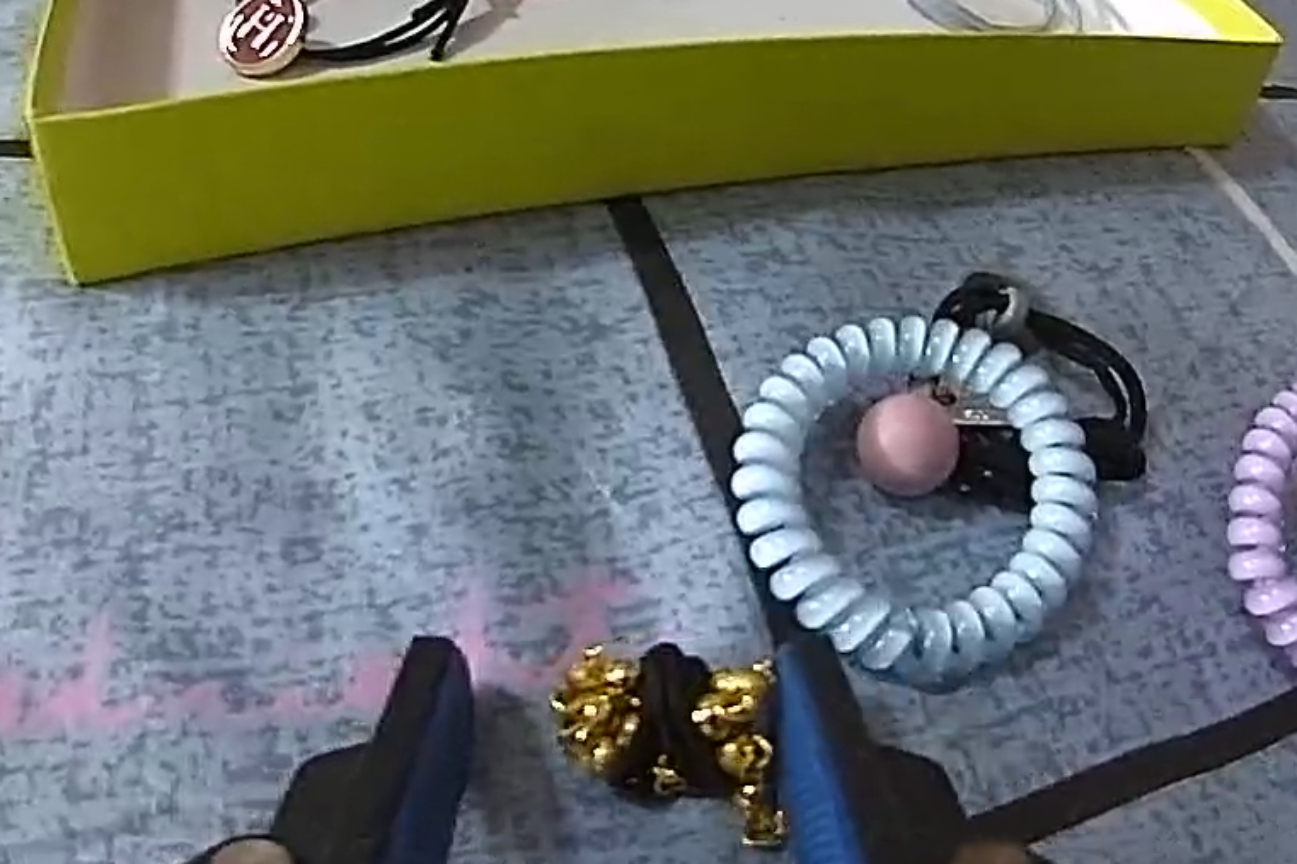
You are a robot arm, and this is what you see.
- Could you tell me the width of the pink ball? Give it in cm.
- around 1.5 cm
- What's the depth to the blue-grey bedspread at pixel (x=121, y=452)? Give it in cm.
- around 14.4 cm
